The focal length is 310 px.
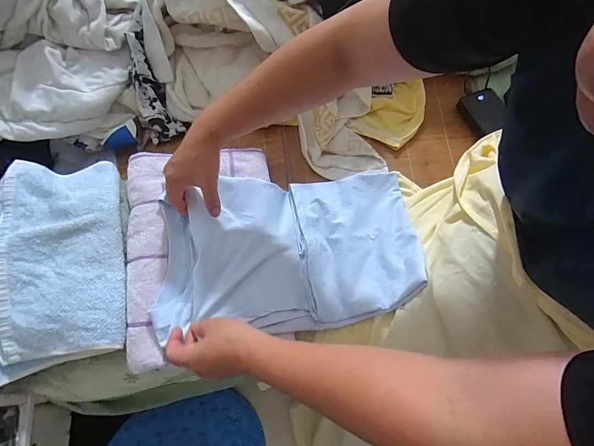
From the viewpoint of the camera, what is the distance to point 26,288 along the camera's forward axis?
431mm

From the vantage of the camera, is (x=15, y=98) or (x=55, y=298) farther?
(x=15, y=98)

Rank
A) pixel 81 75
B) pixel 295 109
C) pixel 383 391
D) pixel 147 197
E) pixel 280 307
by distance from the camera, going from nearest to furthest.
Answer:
pixel 383 391 → pixel 295 109 → pixel 280 307 → pixel 147 197 → pixel 81 75

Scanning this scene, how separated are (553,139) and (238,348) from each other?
0.35 metres

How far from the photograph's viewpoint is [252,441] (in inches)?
30.96

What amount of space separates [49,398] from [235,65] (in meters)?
0.64

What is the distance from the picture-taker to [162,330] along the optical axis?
1.355 feet

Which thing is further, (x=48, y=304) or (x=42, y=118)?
(x=42, y=118)

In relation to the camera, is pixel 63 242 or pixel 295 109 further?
pixel 63 242

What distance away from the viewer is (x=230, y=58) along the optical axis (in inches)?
24.29

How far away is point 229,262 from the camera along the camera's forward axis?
1.490ft

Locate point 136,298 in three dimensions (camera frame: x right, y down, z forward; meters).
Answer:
(-0.224, 0.105, 0.431)

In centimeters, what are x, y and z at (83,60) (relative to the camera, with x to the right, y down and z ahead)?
(-38.8, -29.6, 56.4)

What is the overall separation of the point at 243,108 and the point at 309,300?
0.946 ft

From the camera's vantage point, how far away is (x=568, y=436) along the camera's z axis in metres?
0.16

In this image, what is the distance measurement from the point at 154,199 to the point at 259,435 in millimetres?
676

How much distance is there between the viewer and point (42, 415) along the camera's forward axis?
49.8 cm

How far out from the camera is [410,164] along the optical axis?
0.59m

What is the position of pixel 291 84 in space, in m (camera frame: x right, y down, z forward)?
(-0.007, -0.166, 0.371)

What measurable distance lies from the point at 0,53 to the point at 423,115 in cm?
77.3

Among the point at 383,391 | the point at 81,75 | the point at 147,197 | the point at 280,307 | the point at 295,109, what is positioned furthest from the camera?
the point at 81,75

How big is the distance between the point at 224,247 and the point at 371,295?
23.1cm

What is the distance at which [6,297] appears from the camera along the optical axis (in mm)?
423
